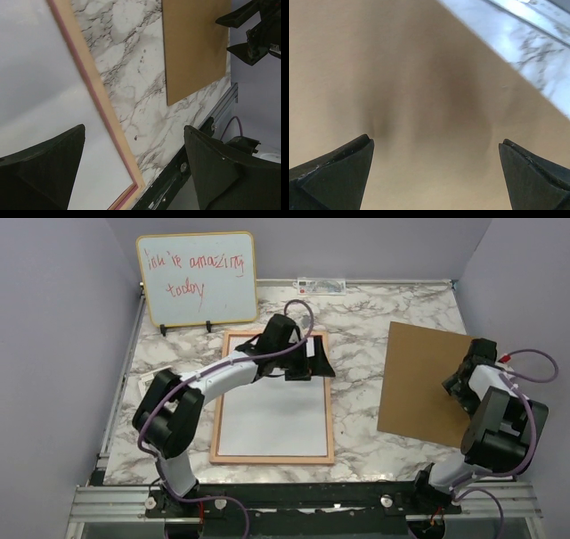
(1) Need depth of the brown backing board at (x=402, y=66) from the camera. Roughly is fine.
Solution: roughly 149 mm
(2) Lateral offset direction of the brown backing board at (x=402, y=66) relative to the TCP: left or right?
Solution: left
